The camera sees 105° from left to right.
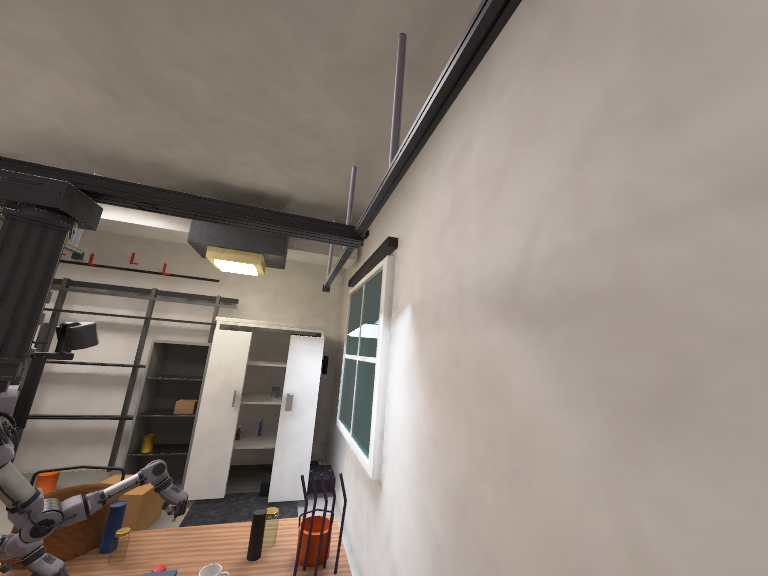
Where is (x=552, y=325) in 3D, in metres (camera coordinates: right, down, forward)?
(0.581, 0.129, 1.016)

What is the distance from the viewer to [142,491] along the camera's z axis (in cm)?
287.1

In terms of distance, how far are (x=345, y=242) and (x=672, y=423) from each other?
1.30 meters

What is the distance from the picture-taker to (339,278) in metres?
5.73

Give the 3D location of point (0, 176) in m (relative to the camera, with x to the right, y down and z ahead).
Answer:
(-1.336, -0.388, 1.025)

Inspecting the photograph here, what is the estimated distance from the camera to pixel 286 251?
13.118ft

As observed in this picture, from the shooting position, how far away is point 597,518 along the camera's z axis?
0.80 meters

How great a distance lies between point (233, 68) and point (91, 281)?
4422 mm

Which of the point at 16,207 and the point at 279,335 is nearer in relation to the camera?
the point at 16,207

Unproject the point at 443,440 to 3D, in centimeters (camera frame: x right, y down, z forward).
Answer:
(31.8, 81.6, 157.5)

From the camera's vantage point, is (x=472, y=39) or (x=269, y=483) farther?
(x=269, y=483)

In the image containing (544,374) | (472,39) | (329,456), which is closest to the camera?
(472,39)

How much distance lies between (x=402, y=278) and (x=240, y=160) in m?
2.25

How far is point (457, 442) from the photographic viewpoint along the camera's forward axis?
145.2 centimetres

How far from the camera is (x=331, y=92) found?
2.27 meters

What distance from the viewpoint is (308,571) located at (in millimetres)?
1474

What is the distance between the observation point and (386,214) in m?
3.33

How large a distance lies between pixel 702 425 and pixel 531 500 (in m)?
0.60

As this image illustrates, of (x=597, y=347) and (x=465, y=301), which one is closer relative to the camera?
(x=597, y=347)

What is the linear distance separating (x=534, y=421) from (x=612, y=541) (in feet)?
1.11

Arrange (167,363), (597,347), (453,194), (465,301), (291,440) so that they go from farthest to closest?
(167,363) > (291,440) > (453,194) > (465,301) > (597,347)

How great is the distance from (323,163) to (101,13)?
69.17 inches

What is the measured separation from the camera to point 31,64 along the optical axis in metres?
2.22
